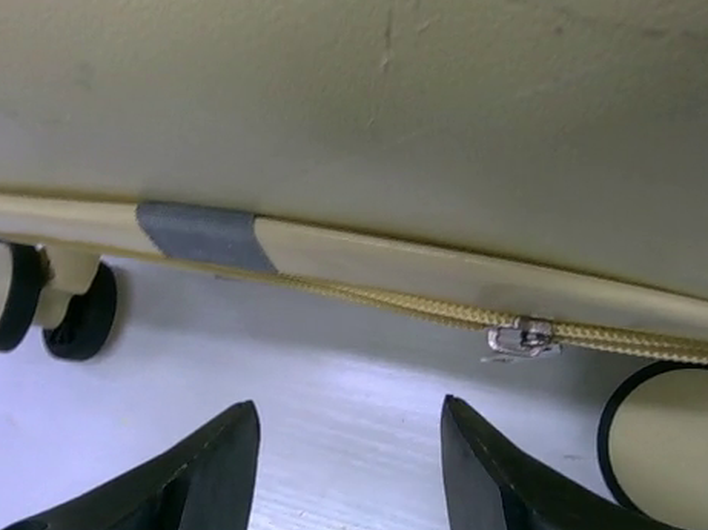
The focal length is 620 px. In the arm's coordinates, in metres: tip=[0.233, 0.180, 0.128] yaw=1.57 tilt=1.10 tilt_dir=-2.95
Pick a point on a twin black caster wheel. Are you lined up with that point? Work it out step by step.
Twin black caster wheel: pixel (17, 294)
Going straight down, the gripper lands at: (449, 433)
Gap right in the picture ≈ -0.172 m
Gap up in the picture ≈ 0.061 m
Picture right, in the arm's axes = (cos(yaw), sin(yaw)) = (cos(1.57), sin(1.57)) = (0.001, 1.000)
Picture up, in the arm's axes = (-sin(yaw), cos(yaw)) = (-1.000, 0.001)
Move = gap right * picture right + gap up * picture up = -0.172 * (0.001, 1.000) + 0.061 * (-1.000, 0.001) = (-0.061, -0.172) m
Target = tip + move = (0.233, 0.180) + (-0.061, -0.172) = (0.172, 0.008) m
Distance to move = sqrt((-0.061)^2 + (-0.172)^2) = 0.182 m
Lined up (within 0.02 m)? 0.182 >= 0.02, so no
